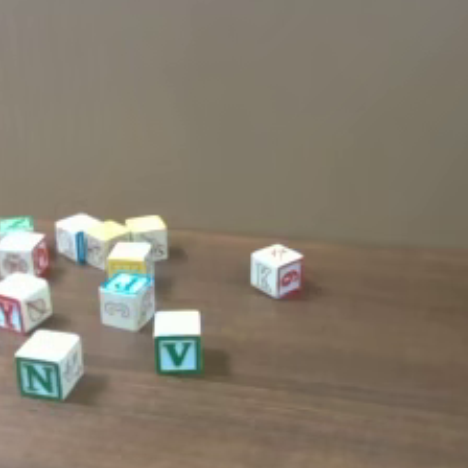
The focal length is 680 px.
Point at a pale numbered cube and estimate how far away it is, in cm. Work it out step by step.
Location: (19, 295)
Opposite edges: (19, 274), (19, 331)
Apparent span = 331 - 274 = 57 px
Real span: about 4.0 cm
Depth = focal length * real span / apparent span = 680 * 4.0 / 57 = 47.7 cm
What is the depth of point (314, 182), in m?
0.619
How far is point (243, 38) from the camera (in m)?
0.574
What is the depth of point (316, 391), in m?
0.426
